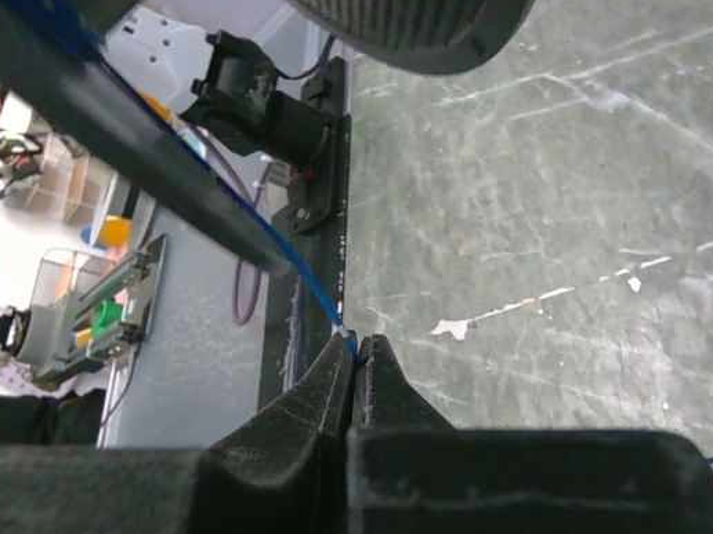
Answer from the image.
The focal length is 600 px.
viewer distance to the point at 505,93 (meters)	0.442
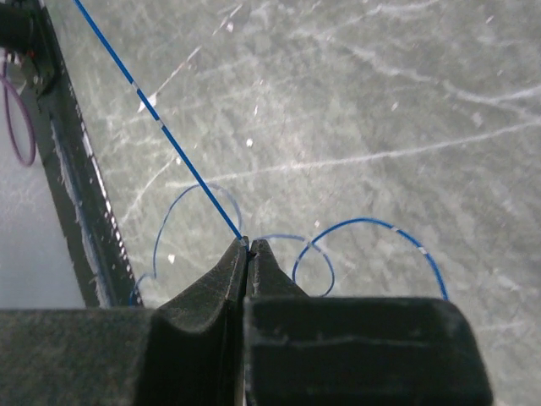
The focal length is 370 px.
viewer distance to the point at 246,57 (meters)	0.336
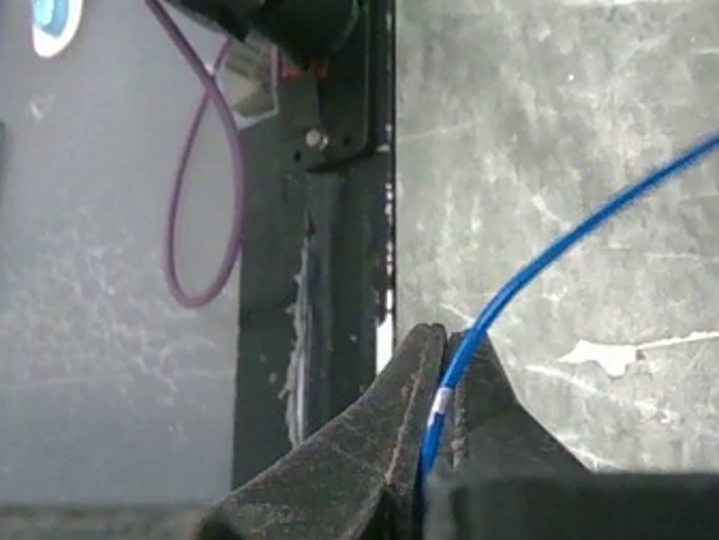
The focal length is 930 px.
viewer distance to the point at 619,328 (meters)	0.434
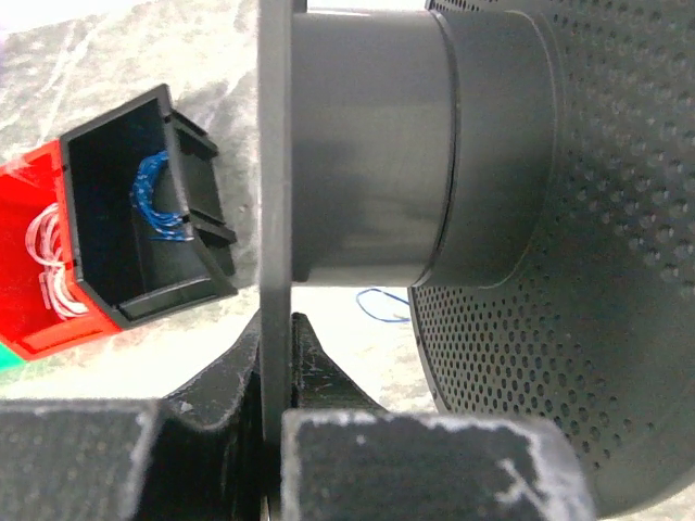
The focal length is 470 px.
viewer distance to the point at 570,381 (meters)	0.106
